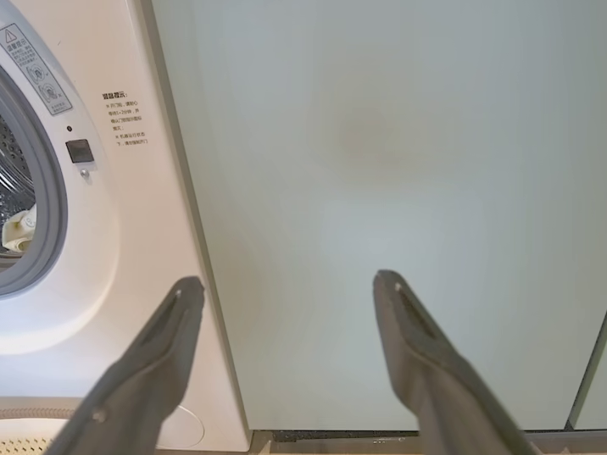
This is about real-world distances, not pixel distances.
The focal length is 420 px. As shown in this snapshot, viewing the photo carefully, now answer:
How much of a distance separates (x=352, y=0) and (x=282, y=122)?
0.353 ft

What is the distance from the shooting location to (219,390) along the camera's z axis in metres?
0.529

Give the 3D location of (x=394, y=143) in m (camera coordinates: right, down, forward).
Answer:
(0.079, -0.072, 0.363)

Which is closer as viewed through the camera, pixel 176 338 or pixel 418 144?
pixel 176 338

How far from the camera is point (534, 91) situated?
33.7cm

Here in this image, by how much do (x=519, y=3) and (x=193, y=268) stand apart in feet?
1.218

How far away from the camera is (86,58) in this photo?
337 millimetres

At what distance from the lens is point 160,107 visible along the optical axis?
355mm

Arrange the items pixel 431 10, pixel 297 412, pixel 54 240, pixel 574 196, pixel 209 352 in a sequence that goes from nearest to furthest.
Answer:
pixel 431 10 → pixel 574 196 → pixel 54 240 → pixel 209 352 → pixel 297 412

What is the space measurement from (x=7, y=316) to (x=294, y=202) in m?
0.420

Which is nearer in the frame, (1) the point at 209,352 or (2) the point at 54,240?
(2) the point at 54,240

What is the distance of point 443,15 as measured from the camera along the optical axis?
31.4cm

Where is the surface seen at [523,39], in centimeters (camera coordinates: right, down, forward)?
(16.9, -14.4, 31.9)

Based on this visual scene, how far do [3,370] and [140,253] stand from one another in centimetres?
31.1

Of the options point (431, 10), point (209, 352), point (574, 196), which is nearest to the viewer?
point (431, 10)

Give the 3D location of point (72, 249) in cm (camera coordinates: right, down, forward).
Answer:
(-26.3, 2.6, 45.8)

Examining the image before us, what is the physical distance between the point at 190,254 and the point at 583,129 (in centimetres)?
37.9

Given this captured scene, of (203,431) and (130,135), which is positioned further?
(203,431)

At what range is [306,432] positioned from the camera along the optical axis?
22.50 inches

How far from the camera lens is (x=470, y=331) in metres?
0.460

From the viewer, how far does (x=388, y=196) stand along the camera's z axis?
386 millimetres

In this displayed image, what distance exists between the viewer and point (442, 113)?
34.9 centimetres

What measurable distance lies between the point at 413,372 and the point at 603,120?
367mm
